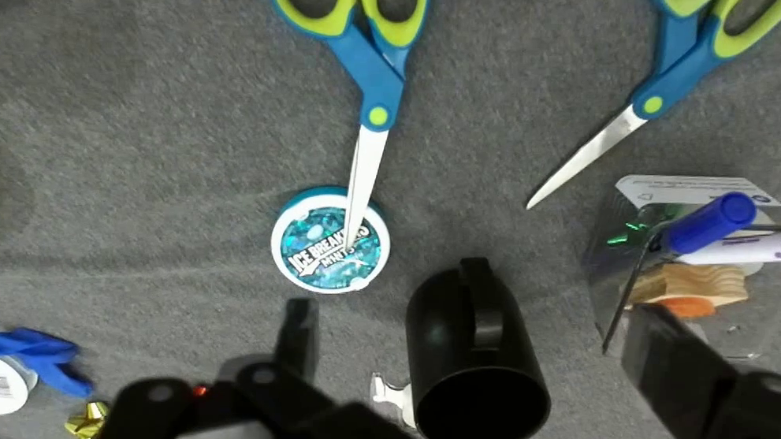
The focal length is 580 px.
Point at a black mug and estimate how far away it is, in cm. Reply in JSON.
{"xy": [472, 327], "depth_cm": 35.2}
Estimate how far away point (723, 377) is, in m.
0.125
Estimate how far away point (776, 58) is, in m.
0.324
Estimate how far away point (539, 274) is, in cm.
42.3
